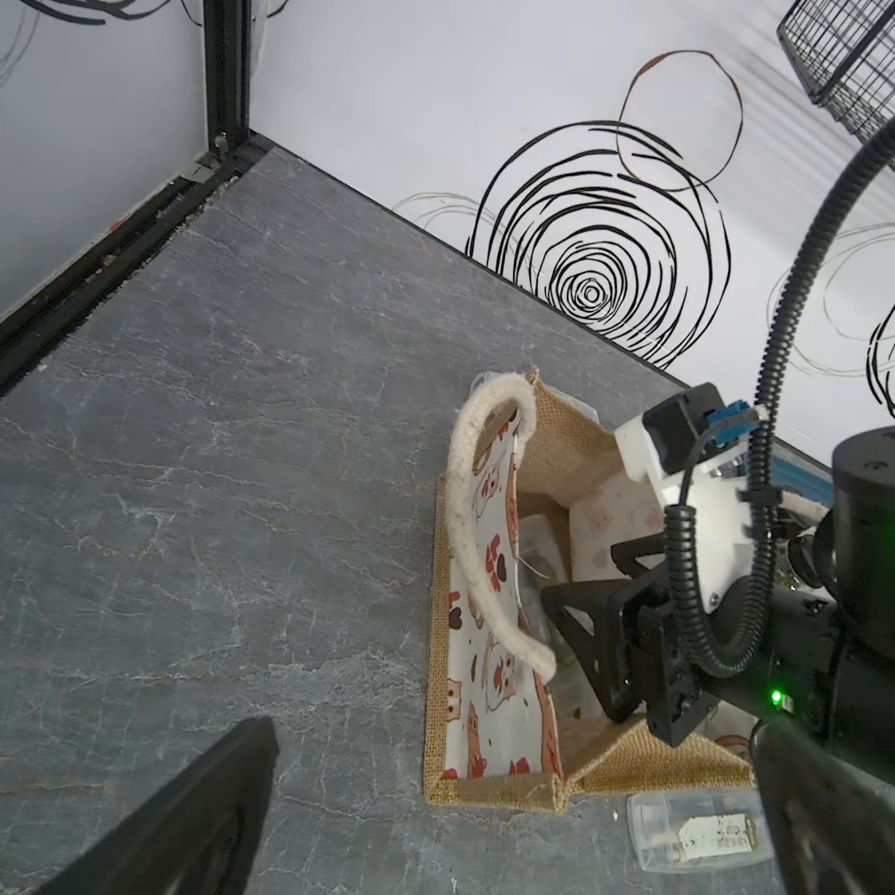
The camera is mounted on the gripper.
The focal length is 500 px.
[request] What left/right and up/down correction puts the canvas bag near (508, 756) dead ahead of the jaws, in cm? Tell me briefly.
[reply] Adjust 0.4cm to the left and 15.6cm down.
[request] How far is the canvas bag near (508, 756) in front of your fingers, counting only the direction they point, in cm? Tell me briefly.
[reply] 10.0cm from the fingertips.
